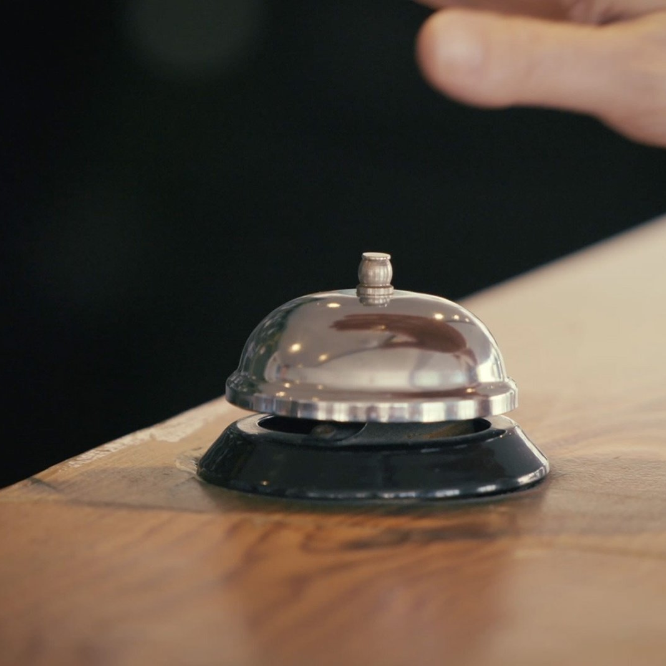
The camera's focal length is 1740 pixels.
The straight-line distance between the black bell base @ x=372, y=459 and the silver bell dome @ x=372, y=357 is 0.025 m.
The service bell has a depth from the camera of 0.409 m.
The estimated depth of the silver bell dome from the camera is 0.417 m.
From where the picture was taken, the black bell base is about 0.412 m away.
